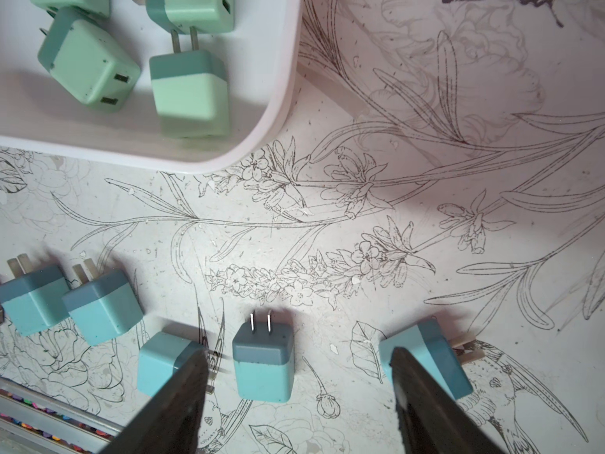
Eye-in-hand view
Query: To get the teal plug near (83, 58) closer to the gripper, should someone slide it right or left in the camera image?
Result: right
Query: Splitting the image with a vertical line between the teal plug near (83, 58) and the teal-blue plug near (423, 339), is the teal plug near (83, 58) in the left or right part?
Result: left
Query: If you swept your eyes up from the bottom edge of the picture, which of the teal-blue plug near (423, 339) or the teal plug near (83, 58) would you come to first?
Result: the teal-blue plug
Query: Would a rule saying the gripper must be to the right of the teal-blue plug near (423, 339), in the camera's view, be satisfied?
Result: no
